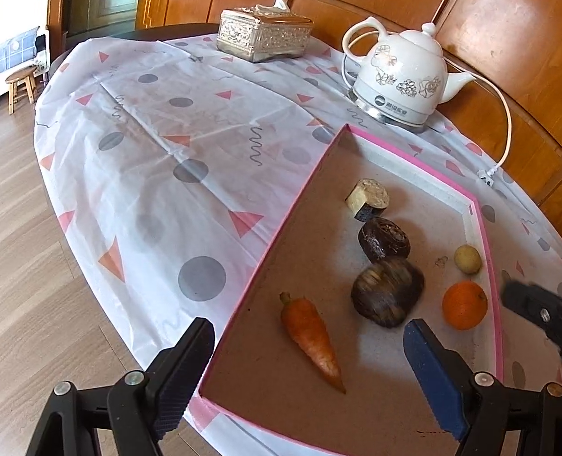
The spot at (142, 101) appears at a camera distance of 28.5 cm.
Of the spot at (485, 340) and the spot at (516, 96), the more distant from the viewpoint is the spot at (516, 96).
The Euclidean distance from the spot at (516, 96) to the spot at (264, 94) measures 45.7 cm.
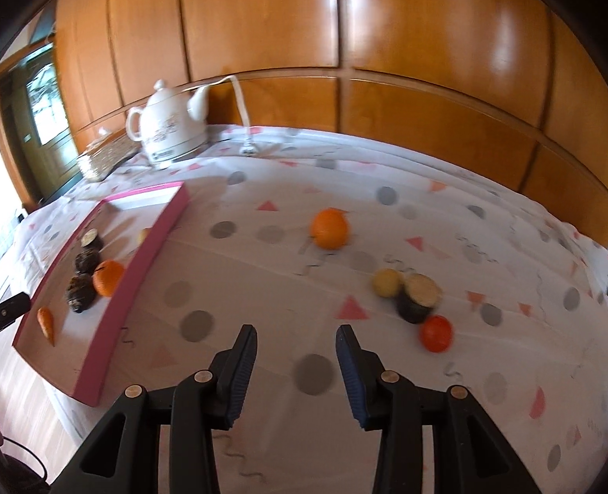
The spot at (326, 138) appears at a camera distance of 41.9 cm.
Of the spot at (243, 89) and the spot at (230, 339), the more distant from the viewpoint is the spot at (243, 89).
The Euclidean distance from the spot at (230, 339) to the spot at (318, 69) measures 45.0 cm.
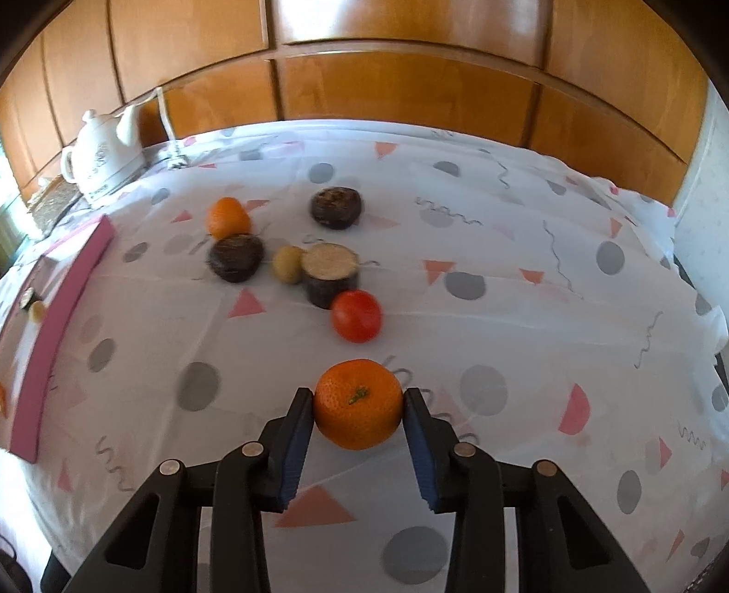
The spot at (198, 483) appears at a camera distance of 5.7 cm.
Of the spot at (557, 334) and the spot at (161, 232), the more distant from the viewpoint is the spot at (161, 232).
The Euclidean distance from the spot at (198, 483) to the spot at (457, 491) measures 7.2 cm.
